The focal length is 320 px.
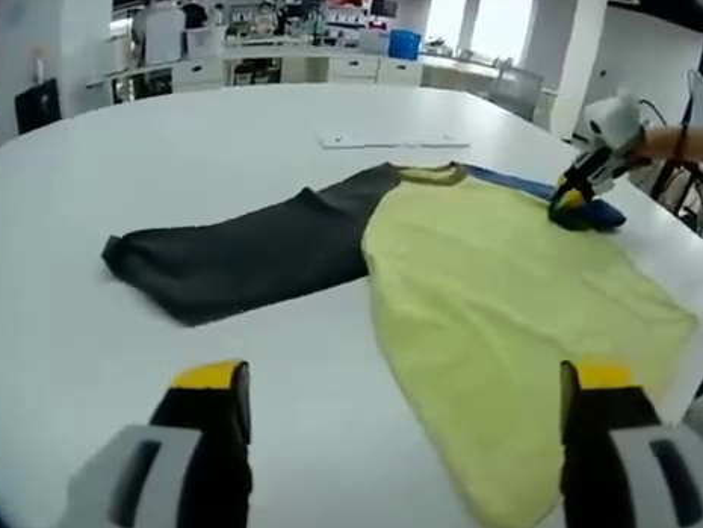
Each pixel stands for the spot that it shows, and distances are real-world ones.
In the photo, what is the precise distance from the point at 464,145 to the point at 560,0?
4444 millimetres

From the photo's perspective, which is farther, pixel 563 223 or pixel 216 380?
pixel 563 223

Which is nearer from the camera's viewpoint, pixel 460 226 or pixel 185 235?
pixel 185 235

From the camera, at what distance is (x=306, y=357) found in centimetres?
21.9

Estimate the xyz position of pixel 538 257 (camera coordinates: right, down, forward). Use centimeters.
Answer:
(21.0, -0.3, 31.7)

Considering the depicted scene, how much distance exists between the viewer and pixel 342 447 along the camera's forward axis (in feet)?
0.561

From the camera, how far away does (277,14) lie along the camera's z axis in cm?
460.4

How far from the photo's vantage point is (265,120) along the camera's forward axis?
61.2 cm

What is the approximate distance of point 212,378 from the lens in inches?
3.74

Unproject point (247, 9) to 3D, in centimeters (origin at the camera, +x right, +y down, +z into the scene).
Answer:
(-223.6, -464.4, 440.1)

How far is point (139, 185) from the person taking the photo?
15.08 inches

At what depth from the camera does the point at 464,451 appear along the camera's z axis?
0.544 feet

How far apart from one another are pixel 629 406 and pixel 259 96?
3.102ft

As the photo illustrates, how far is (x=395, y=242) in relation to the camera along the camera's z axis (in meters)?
0.317

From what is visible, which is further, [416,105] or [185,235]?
[416,105]

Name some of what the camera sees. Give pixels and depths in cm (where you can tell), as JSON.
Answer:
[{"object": "thin white strip", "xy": [389, 139], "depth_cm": 55.6}, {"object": "white table", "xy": [41, 332]}]

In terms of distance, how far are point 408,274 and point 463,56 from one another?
5440mm

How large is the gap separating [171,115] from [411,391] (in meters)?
0.793
